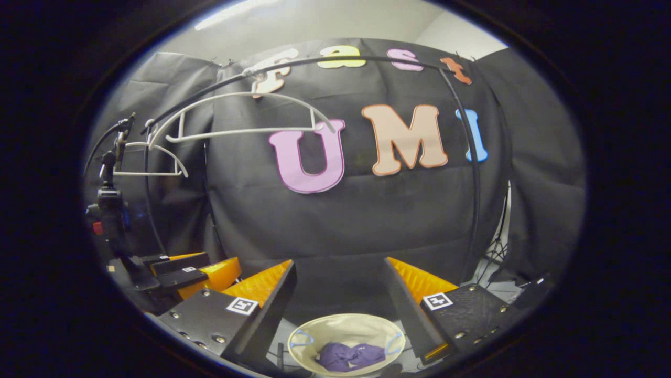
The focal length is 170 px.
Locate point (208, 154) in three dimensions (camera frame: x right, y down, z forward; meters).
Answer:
(-0.575, -0.196, 0.579)

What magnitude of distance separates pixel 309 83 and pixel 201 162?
601 millimetres

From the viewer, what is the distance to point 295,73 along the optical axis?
1.891 ft

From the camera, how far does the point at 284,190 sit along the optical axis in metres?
0.61

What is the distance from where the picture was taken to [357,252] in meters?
0.61

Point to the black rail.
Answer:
[335, 59]

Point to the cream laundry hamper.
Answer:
[315,333]

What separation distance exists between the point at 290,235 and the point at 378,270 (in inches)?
15.50

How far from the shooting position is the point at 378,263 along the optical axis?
608mm

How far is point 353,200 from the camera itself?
606mm

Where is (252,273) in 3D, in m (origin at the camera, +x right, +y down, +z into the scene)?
(-0.385, 0.421, 0.618)

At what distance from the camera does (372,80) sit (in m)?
0.56

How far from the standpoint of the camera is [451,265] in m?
0.60

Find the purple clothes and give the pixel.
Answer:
[350, 357]

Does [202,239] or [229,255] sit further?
[229,255]

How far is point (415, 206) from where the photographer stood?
0.60 metres

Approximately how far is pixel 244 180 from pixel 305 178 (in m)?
0.26

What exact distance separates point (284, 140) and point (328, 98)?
0.26 m

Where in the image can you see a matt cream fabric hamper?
(345, 328)

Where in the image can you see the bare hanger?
[247,118]
